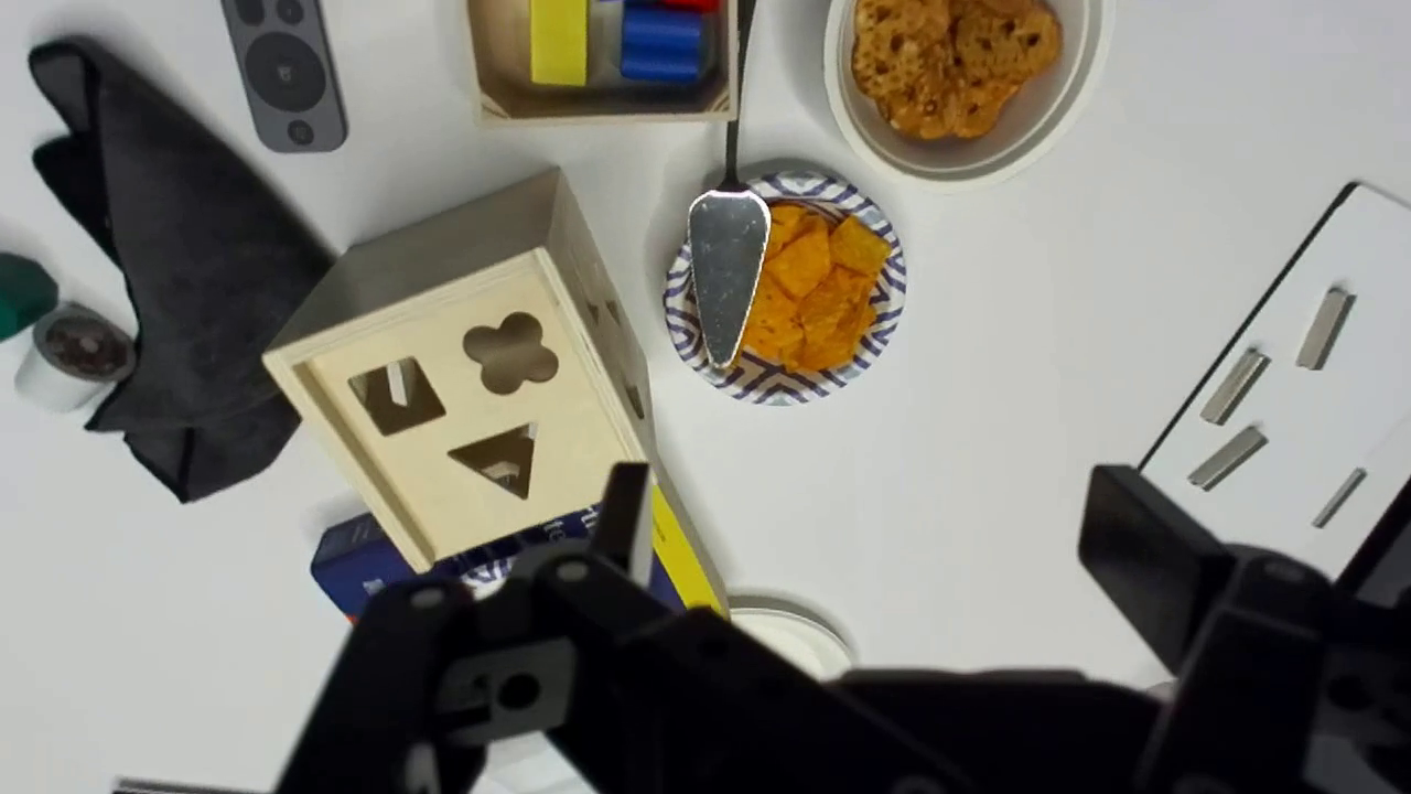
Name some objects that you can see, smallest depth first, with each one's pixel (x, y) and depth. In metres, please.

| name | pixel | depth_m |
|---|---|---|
| wooden shape sorter box | [476, 372] | 0.393 |
| wooden shape sorter box | [505, 87] | 0.423 |
| gray remote control | [284, 63] | 0.428 |
| brown cookie | [989, 45] | 0.433 |
| black cloth | [213, 263] | 0.449 |
| white bowl | [1031, 124] | 0.451 |
| brown cookie | [928, 108] | 0.454 |
| brown cookie | [980, 107] | 0.460 |
| orange cracker | [785, 218] | 0.485 |
| orange cracker | [854, 247] | 0.489 |
| orange cracker | [805, 263] | 0.498 |
| orange cracker | [838, 296] | 0.515 |
| orange cracker | [837, 349] | 0.523 |
| patterned paper bowl | [754, 379] | 0.531 |
| orange cracker | [774, 331] | 0.531 |

